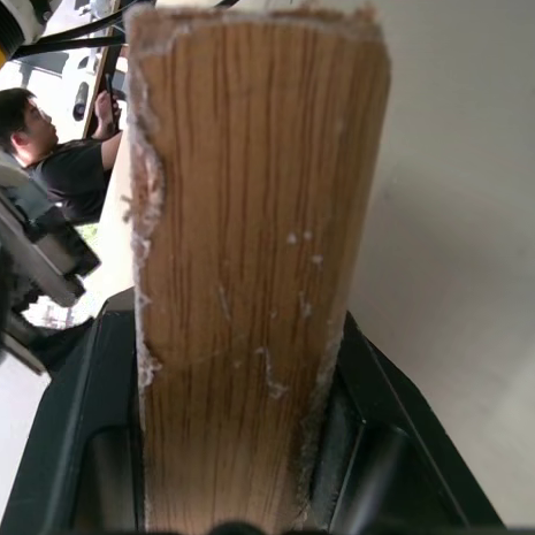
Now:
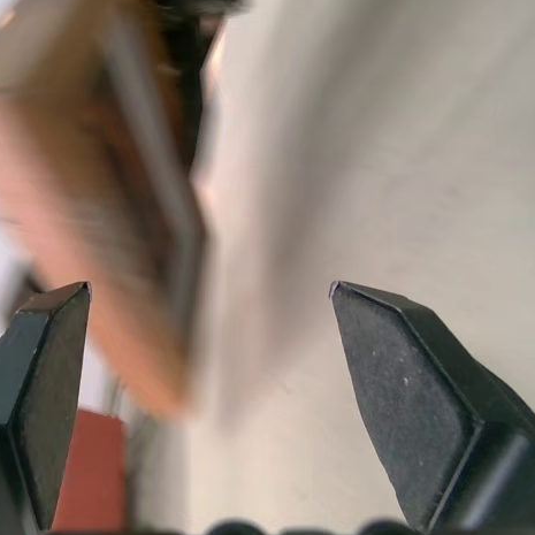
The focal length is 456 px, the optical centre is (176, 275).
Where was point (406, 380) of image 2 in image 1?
on the gripper
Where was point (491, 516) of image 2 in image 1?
on the gripper
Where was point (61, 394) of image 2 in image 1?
on the gripper
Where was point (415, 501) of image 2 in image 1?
on the gripper
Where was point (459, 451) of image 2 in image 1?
on the gripper
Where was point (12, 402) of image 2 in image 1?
on the gripper
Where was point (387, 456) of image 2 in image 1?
on the gripper
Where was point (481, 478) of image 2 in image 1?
on the gripper
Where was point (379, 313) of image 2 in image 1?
on the gripper
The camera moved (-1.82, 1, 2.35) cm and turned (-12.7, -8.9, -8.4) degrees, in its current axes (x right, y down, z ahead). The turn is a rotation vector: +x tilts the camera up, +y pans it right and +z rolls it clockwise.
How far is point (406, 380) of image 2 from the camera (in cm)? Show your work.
Match in image 1: it moves with the camera, so can't triangulate
Depth by eye ≈ 7.4 cm
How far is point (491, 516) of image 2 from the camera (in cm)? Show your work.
Match in image 1: it moves with the camera, so can't triangulate
Depth by eye ≈ 6.2 cm
